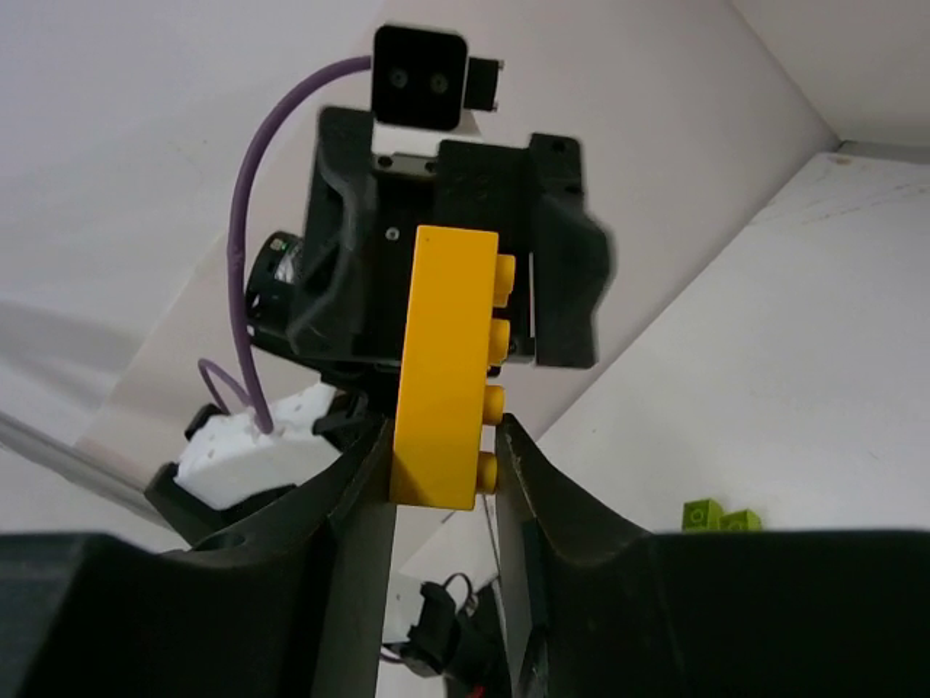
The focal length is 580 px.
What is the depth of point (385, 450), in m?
0.120
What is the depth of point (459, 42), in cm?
24.8
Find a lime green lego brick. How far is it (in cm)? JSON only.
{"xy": [702, 515], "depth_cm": 54.8}
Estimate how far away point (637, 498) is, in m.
0.661
